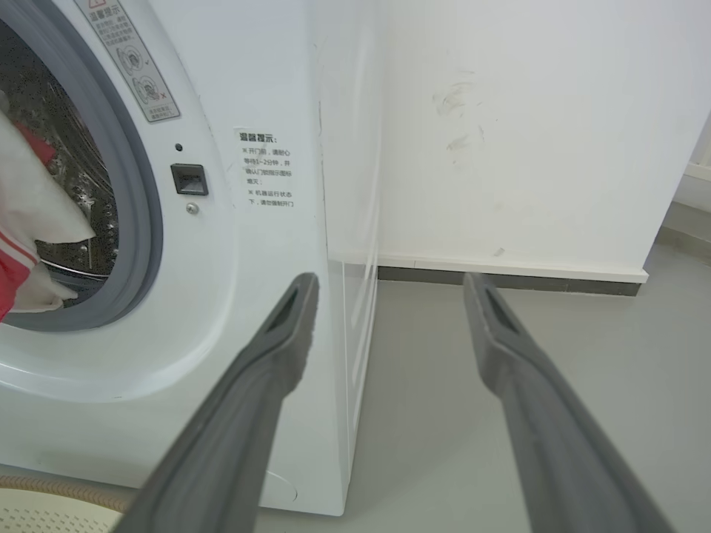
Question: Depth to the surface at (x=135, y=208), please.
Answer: 28.7 centimeters.

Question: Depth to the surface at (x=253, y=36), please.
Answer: 19.4 centimeters.

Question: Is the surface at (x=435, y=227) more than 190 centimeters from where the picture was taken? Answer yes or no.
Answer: No.

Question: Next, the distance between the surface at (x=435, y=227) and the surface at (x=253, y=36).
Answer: 75.6 centimeters.

